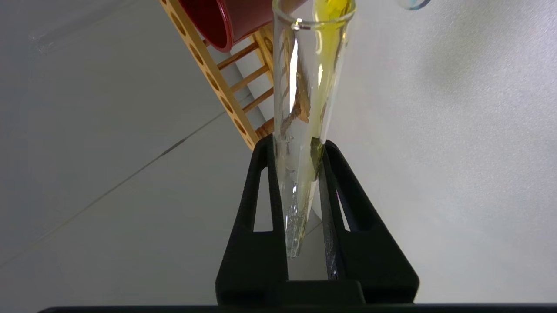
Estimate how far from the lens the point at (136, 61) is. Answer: about 429 mm
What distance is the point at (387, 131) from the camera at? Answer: about 248 mm
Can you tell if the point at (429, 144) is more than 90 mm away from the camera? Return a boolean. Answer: true
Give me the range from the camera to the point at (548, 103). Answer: about 129 mm
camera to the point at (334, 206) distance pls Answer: about 89 mm
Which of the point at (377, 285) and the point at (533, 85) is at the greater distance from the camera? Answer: the point at (533, 85)
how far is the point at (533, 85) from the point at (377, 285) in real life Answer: about 132 mm
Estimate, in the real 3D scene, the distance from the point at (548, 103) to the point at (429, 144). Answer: about 86 mm
